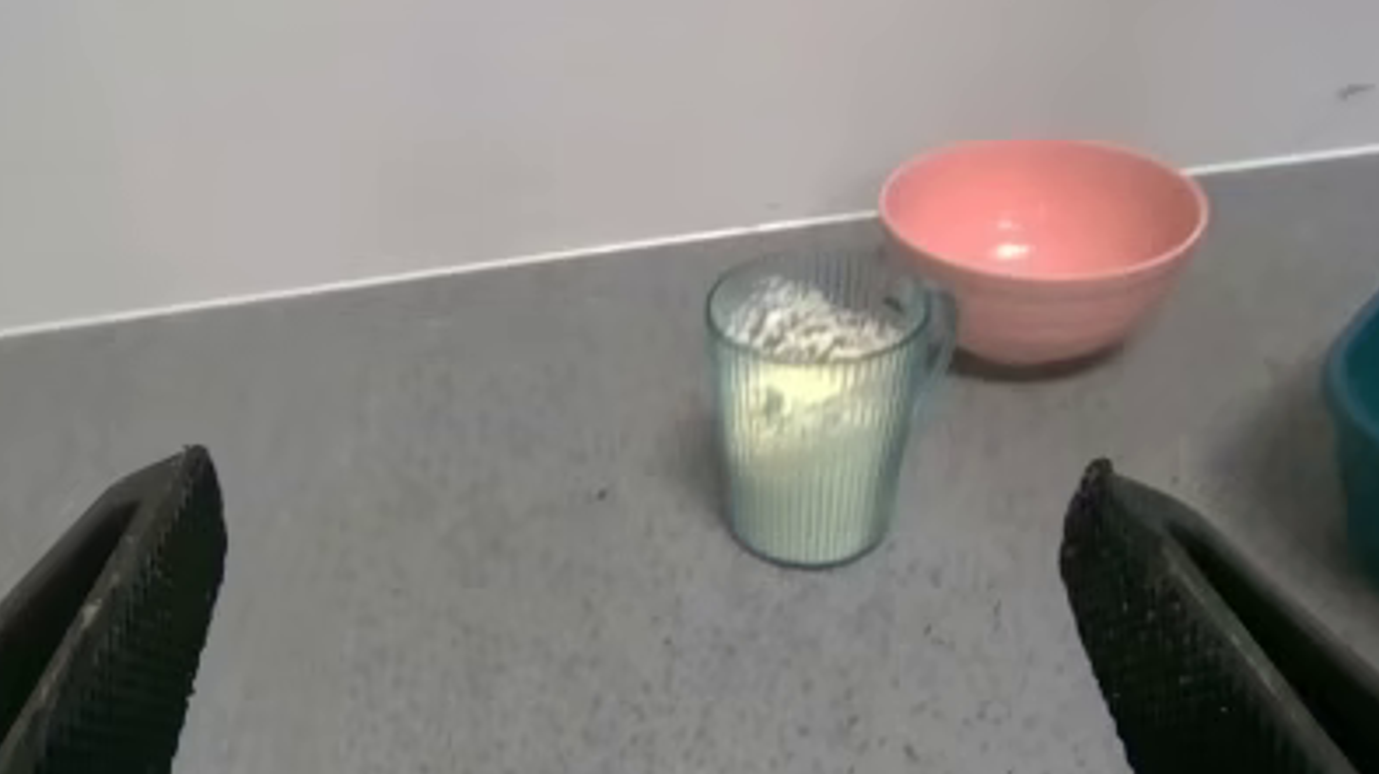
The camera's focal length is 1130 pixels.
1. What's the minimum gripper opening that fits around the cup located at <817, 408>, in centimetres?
7.7 centimetres
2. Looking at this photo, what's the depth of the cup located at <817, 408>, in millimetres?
414 millimetres
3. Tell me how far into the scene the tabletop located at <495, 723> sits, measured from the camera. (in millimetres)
436 millimetres
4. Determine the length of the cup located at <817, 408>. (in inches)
5.1 inches
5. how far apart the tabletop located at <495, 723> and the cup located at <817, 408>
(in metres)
0.169 metres
